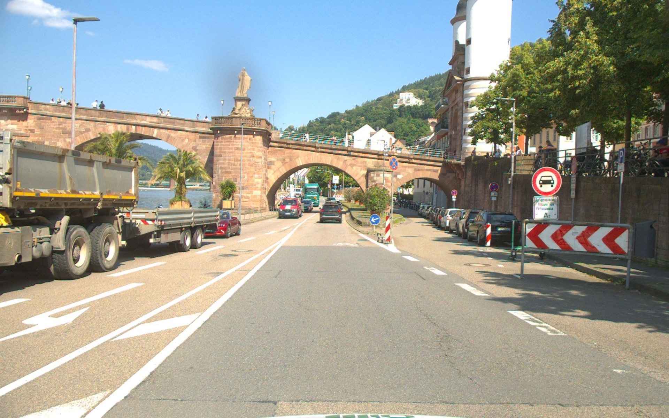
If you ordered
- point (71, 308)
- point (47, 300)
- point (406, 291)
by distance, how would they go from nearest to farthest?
1. point (71, 308)
2. point (47, 300)
3. point (406, 291)

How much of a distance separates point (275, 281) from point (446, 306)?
4030 mm

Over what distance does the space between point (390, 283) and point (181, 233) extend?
29.5 feet

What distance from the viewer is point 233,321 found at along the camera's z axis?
7.41 metres

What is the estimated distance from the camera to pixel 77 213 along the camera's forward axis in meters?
12.5

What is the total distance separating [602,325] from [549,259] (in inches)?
401

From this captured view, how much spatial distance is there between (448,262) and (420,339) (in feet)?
30.2

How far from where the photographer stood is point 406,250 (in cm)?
1971

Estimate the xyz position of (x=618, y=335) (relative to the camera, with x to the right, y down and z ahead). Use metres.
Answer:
(3.43, 1.53, 6.92)

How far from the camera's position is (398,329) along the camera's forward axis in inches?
272

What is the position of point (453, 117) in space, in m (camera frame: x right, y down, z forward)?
(14.04, -10.46, 69.78)

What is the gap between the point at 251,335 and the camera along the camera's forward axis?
6593 mm

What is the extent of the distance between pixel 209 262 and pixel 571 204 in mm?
14002

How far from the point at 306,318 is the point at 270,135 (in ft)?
191

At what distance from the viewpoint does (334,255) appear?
1740 cm

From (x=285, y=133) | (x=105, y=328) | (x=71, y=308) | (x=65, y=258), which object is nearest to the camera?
(x=105, y=328)

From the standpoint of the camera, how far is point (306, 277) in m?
12.0

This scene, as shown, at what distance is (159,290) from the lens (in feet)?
33.3

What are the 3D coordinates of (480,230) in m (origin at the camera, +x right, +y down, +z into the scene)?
(5.25, 0.88, 21.04)

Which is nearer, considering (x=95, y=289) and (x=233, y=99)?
(x=95, y=289)

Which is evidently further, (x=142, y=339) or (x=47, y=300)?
(x=47, y=300)

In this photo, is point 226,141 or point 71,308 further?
point 226,141

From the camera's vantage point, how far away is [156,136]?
6520cm
